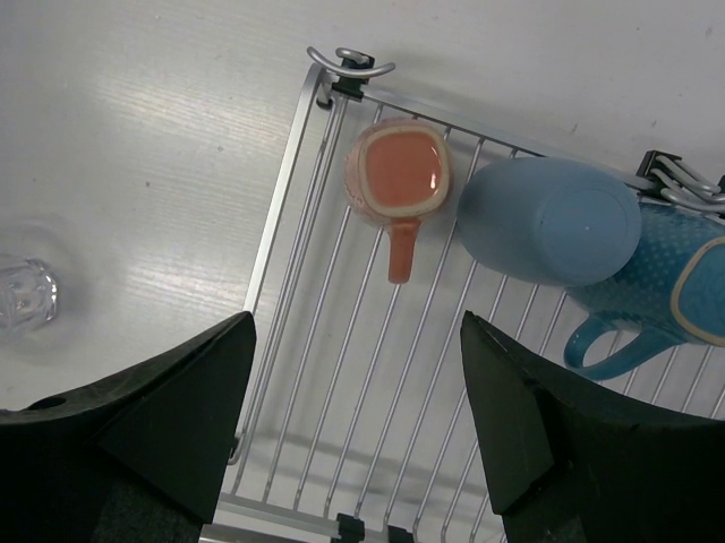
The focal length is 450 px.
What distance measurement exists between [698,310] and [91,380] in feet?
1.409

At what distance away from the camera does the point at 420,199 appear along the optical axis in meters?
0.213

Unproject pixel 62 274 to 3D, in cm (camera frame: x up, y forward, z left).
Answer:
(-0.4, 35.5, 24.9)

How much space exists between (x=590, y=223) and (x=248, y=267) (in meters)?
0.251

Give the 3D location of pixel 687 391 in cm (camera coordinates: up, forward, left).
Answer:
(-10.5, 37.6, -27.0)

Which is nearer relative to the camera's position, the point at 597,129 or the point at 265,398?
the point at 597,129

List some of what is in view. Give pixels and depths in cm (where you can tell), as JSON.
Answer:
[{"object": "orange cup", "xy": [397, 170], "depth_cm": 21.2}, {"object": "tumbler", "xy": [22, 289], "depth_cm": 35.6}, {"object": "blue cup", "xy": [548, 221], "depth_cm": 20.2}, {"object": "speckled blue mug", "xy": [681, 284], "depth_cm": 20.9}, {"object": "dish rack", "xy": [283, 215]}]

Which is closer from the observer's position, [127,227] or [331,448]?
[127,227]

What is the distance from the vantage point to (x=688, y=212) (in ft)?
0.786

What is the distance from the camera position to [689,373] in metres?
0.374

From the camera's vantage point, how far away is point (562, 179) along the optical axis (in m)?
0.204

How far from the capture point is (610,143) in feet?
1.129

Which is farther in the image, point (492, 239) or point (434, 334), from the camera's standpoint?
point (434, 334)

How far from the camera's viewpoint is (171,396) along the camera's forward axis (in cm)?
9.0

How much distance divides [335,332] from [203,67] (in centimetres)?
22.7

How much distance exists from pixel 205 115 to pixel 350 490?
0.334 metres

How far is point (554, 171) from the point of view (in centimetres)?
21.3

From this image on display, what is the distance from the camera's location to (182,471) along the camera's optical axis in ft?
0.312
